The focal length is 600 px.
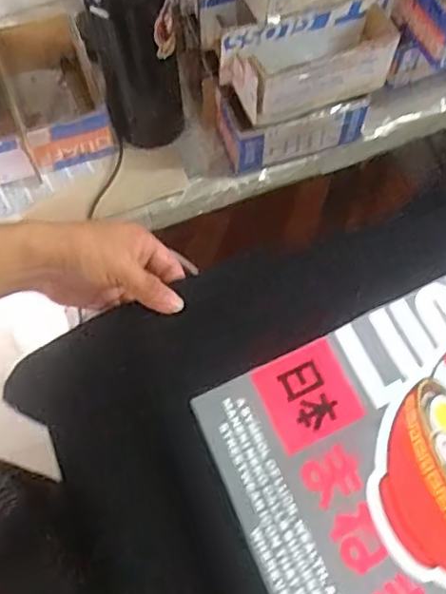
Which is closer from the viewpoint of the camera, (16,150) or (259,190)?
(16,150)

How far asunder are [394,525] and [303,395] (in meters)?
0.106

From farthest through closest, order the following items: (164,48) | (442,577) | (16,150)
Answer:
(16,150), (164,48), (442,577)

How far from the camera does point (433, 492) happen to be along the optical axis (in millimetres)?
425

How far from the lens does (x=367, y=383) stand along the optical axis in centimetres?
45.3

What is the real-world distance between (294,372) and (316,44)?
1.188 ft

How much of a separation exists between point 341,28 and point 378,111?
13.9 centimetres

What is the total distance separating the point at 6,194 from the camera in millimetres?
687

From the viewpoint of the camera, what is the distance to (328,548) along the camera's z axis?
1.350 feet

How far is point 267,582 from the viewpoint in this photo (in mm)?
406

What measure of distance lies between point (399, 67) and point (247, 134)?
229 mm

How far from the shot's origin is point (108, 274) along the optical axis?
0.472 metres

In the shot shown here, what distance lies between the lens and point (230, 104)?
0.644m

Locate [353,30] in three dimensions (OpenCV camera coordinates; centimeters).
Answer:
(13.9, -28.4, 61.0)

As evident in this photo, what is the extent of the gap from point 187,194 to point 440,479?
0.401 m

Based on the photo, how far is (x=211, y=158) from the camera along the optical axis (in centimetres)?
68.3

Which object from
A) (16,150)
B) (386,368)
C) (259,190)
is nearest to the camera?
(386,368)

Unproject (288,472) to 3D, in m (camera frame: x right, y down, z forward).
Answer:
(0.047, 0.123, 0.431)

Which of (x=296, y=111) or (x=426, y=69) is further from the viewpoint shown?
(x=426, y=69)

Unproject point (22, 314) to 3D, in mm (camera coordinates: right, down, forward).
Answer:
(-317, 25, 982)

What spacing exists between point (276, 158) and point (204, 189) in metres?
0.089

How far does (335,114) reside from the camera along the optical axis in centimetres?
63.2
